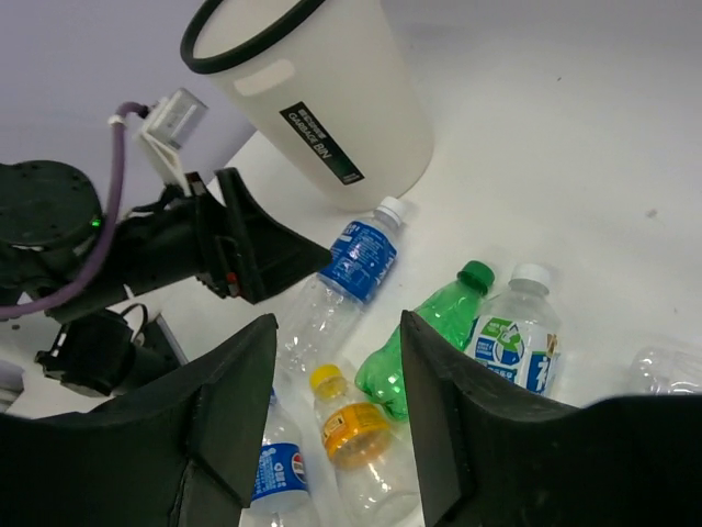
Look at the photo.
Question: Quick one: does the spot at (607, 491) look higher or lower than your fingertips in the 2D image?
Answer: In the 2D image, the spot at (607, 491) appears lower than the fingertips.

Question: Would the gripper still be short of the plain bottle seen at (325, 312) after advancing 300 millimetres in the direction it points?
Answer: no

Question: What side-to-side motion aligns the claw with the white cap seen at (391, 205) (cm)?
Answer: My estimate is 4.8 centimetres right.

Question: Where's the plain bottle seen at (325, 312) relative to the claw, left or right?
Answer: The answer is left.

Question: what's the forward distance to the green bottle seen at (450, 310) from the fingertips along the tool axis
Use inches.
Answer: Roughly 5.0 inches.

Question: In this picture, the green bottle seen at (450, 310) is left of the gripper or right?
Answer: From what I can see, right.

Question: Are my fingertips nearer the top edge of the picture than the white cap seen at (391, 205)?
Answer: No.

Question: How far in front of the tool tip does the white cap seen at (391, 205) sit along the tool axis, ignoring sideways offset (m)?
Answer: 0.272 metres more.

